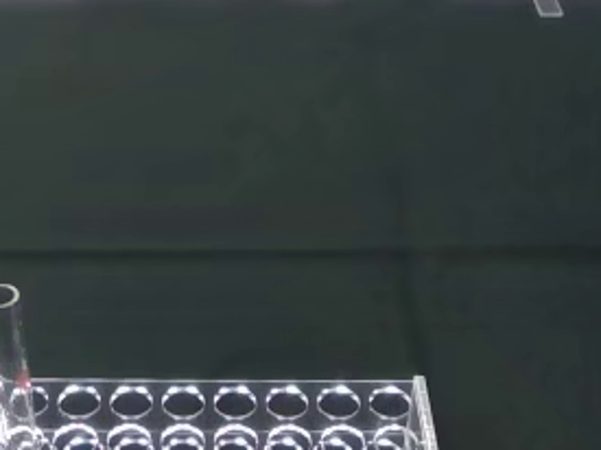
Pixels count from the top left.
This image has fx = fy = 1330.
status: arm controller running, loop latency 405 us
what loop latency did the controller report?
It reported a loop latency of 405 us.
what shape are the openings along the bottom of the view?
They're round.
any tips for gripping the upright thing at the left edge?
grip lightly, lift straight up
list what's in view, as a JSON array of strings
["clear rack with holes", "clear test tube", "dark creased cloth-like surface", "small pale piece at the top edge"]
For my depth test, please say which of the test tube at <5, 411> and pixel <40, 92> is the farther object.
pixel <40, 92>
